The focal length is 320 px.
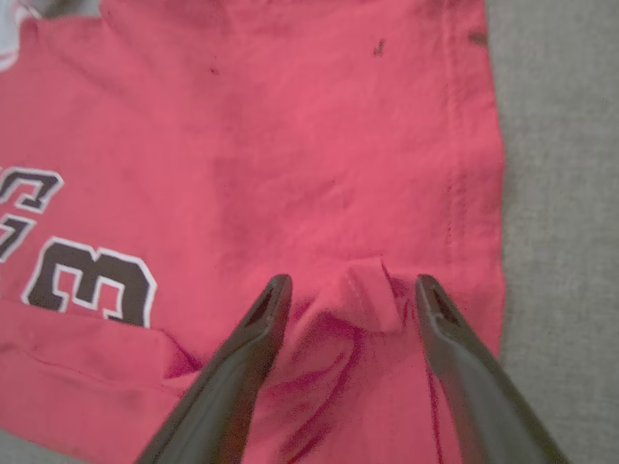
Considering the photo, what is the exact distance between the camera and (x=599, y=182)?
8.9 centimetres

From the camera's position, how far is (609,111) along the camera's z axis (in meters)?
0.095

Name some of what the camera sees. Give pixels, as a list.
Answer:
- garment [322, 162]

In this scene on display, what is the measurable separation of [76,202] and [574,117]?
0.798 feet

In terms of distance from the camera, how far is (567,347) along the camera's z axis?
0.083 metres

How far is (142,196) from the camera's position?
0.179 metres

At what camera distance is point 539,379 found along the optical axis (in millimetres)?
84

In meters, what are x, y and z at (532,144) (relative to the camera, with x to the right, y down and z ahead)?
(0.073, -0.029, 0.098)

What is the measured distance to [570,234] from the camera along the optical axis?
0.088m

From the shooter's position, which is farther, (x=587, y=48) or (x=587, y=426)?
(x=587, y=48)

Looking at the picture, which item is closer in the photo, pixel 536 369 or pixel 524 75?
pixel 536 369

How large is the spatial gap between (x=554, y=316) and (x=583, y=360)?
1.6 centimetres

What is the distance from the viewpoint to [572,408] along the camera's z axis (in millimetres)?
82

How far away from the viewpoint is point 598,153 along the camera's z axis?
0.092 m

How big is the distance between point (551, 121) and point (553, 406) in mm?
92

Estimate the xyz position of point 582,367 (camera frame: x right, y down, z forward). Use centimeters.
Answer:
(8.0, 4.0, 8.1)

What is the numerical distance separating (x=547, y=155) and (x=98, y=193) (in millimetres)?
217
